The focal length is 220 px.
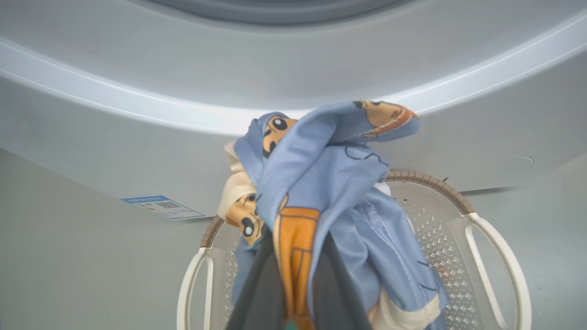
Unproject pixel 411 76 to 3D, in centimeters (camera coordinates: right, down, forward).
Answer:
(8.6, -7.3, 16.4)

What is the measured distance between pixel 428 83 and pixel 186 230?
15.12 inches

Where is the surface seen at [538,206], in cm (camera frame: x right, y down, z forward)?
(43.8, 5.5, 38.4)

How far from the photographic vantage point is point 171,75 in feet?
0.536

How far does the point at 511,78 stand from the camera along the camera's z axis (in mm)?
155

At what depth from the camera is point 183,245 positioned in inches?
14.59

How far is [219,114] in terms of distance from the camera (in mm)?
187

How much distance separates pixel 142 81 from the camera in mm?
164

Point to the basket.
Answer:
[431,183]

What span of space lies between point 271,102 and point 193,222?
0.914 ft

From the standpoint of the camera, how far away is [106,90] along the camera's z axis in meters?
0.163

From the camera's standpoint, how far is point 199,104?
184 millimetres

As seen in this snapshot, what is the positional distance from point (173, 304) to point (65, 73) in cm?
31.0

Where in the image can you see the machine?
(294, 77)

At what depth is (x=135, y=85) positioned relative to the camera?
6.56 inches
